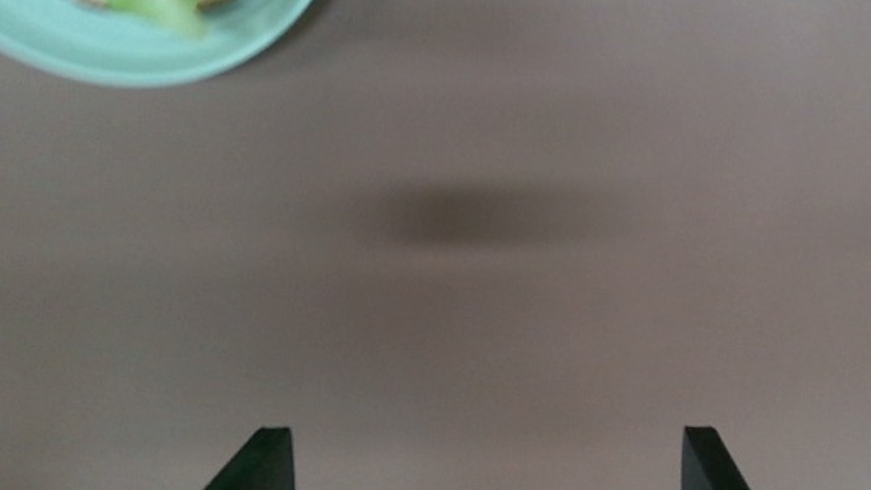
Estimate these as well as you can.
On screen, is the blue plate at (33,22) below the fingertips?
no
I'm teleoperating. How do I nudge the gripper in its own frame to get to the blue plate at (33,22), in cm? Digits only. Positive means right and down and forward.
[-20.7, -12.5, +13.1]
